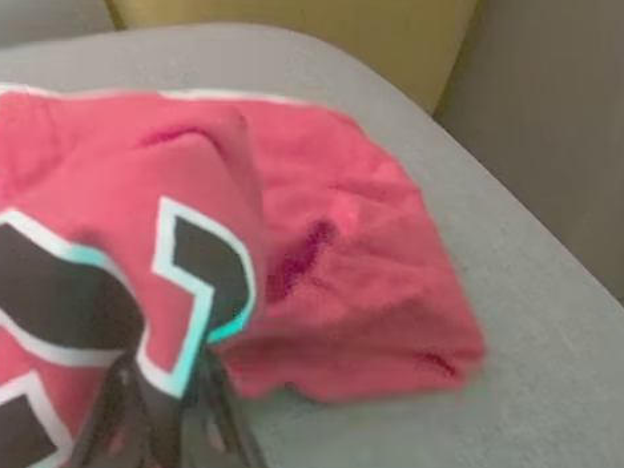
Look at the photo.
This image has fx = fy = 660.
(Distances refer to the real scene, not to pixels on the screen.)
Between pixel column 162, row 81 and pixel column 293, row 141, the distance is 0.13 meters.
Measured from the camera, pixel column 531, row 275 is 0.30 meters away.
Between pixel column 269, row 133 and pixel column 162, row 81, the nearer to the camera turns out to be pixel column 269, row 133.
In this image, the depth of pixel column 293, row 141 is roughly 0.28 meters.
